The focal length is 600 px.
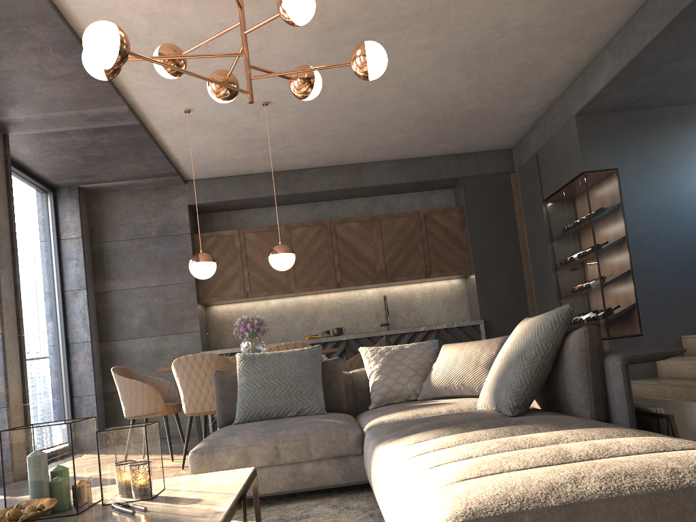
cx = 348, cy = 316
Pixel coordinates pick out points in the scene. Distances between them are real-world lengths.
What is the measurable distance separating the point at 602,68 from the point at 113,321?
580 centimetres

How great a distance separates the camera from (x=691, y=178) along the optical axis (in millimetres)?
5812

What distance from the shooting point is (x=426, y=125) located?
6436 millimetres

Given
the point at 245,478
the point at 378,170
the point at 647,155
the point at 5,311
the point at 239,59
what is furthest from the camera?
the point at 378,170

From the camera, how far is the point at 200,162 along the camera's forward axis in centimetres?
677

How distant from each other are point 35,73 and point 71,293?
2.98 metres

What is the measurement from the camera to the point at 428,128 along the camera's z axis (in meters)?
6.54

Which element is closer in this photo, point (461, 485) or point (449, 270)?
point (461, 485)

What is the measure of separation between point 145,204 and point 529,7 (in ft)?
15.9

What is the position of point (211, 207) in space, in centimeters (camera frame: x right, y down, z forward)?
(-172, -136, 754)

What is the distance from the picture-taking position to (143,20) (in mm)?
3985

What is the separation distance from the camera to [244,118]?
5.72 meters

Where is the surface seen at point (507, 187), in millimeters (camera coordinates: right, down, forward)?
(1983, -1594, 7469)

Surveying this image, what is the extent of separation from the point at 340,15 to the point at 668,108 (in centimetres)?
359

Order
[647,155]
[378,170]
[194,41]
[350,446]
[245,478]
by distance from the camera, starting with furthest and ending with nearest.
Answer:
[378,170]
[647,155]
[194,41]
[350,446]
[245,478]

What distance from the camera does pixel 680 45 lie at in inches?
181

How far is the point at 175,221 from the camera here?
286 inches

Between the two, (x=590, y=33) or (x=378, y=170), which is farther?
(x=378, y=170)

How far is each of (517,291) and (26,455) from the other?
6453 mm

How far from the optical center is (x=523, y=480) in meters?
1.30

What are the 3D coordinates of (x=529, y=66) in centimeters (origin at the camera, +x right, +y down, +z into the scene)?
(162, -221, 533)

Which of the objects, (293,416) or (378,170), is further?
(378,170)

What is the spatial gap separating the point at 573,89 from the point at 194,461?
5.02m
